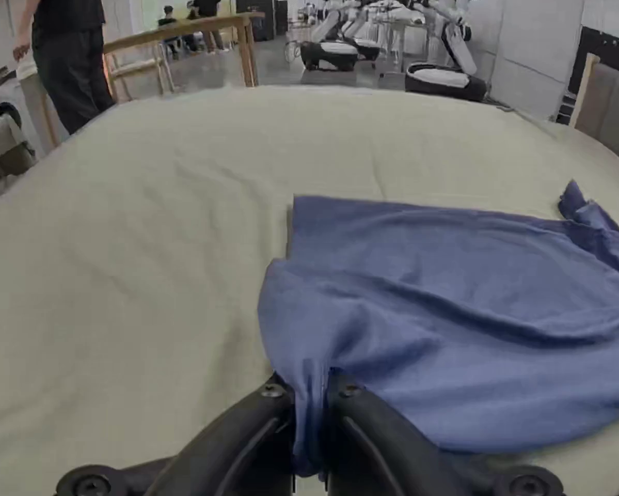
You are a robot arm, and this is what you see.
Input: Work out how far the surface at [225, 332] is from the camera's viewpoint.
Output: 257 mm
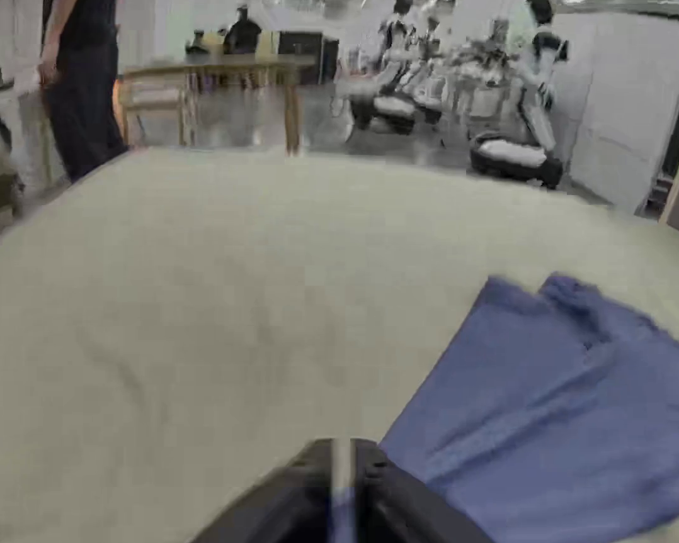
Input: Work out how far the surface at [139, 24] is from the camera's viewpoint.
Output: 4698 mm
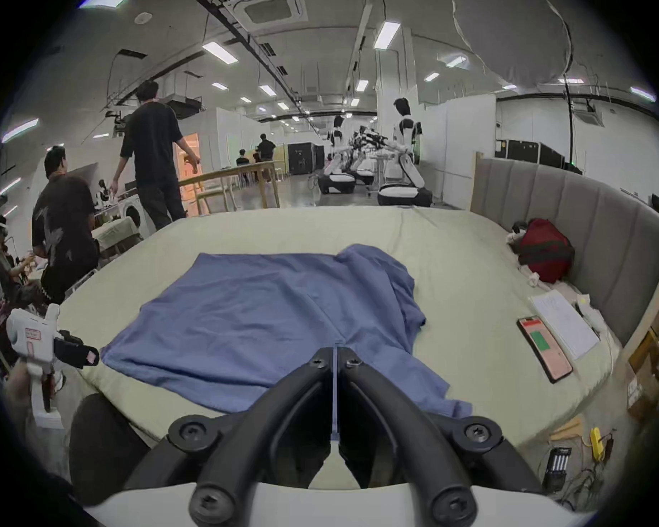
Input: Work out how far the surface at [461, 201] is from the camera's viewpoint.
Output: 2490 mm
